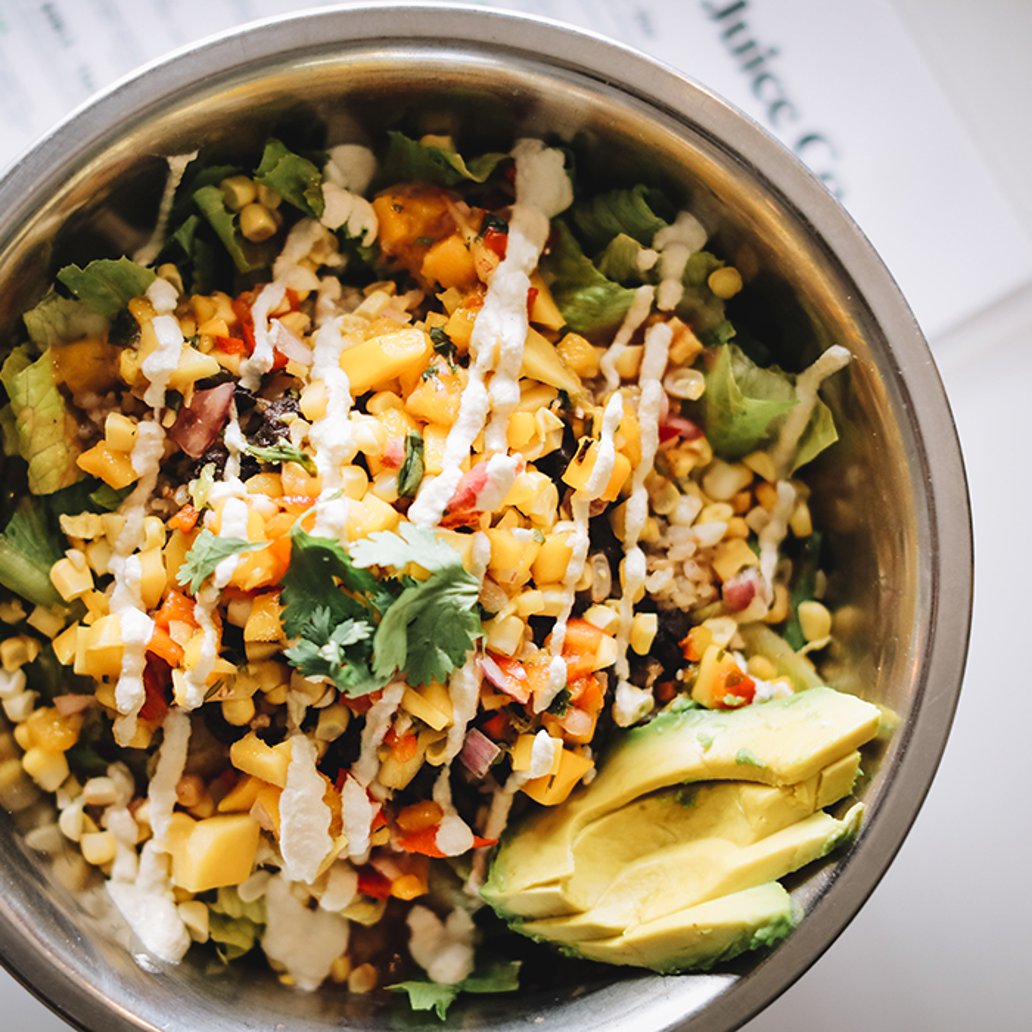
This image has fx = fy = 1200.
The overall length of the diced mango at pixel <385, 358> works out to 0.7 inches.
For the cilantro sprig at pixel <378, 609>, the width is 1.4 inches.
In the real world, the longest dimension of the avocado slice at pixel <671, 764> is about 3.4 inches.
In this image, the depth of the avocado slice at pixel <671, 764> is roughly 9.5 inches.
By my estimate, the green lettuce at pixel <42, 422> is 9.9 inches from the camera.
Going straight from the avocado slice at pixel <671, 764> to the green lettuce at pixel <42, 422> covers 5.8 inches.
